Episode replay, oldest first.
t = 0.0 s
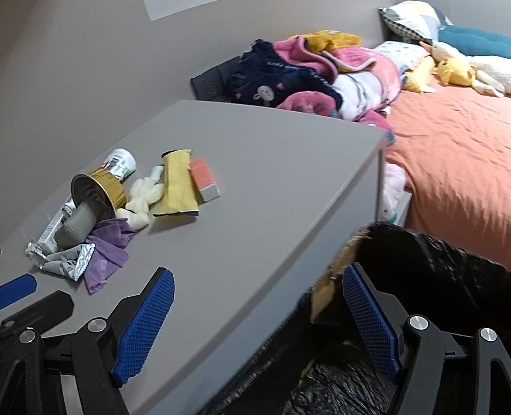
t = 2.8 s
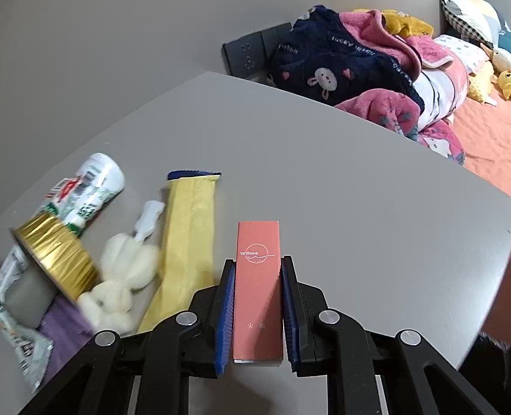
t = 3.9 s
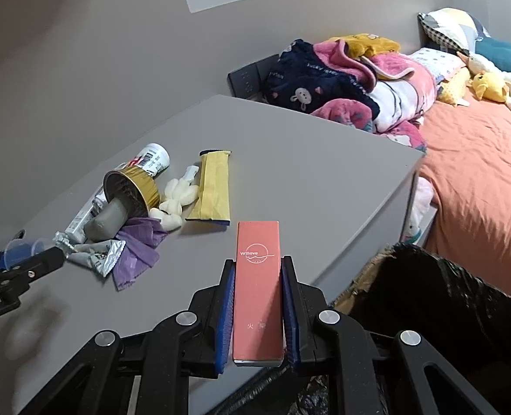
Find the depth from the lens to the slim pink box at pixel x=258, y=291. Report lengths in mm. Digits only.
104
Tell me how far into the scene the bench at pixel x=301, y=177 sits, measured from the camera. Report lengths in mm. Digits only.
314
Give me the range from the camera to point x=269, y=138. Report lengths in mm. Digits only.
398
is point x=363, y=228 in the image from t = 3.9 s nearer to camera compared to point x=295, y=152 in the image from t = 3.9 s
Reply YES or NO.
YES
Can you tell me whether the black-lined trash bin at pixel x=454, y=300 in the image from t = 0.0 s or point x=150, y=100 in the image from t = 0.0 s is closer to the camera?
black-lined trash bin at pixel x=454, y=300 in the image from t = 0.0 s
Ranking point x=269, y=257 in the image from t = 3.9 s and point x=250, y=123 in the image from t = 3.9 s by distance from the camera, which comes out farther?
point x=250, y=123 in the image from t = 3.9 s
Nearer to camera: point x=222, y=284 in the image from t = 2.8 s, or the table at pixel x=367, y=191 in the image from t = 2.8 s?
point x=222, y=284 in the image from t = 2.8 s
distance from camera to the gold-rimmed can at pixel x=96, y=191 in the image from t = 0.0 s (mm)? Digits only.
277
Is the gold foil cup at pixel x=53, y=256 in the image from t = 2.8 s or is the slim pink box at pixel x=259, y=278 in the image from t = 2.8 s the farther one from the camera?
gold foil cup
